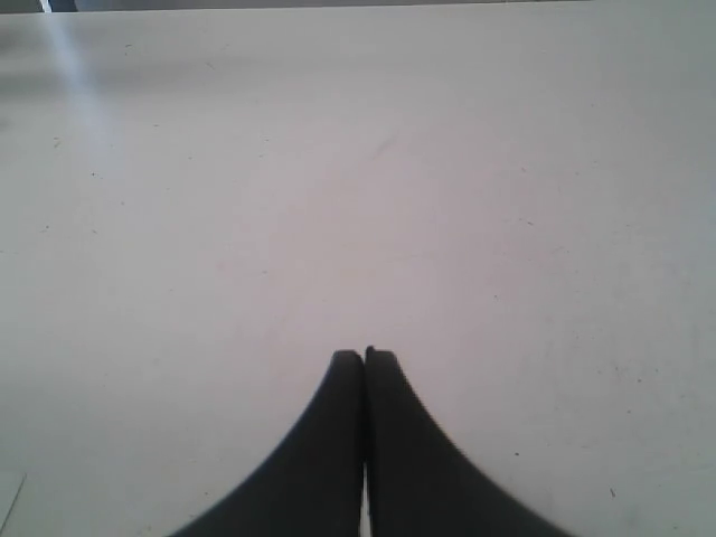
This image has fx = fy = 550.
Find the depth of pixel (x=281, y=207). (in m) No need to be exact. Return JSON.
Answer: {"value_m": 0.38}
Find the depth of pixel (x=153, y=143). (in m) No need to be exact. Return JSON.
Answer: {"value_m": 0.45}
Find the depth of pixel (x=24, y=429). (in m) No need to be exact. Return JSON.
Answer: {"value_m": 0.26}
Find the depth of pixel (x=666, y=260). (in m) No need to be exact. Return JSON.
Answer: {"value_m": 0.34}
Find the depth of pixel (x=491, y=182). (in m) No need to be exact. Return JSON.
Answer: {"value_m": 0.40}
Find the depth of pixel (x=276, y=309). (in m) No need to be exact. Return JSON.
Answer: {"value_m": 0.31}
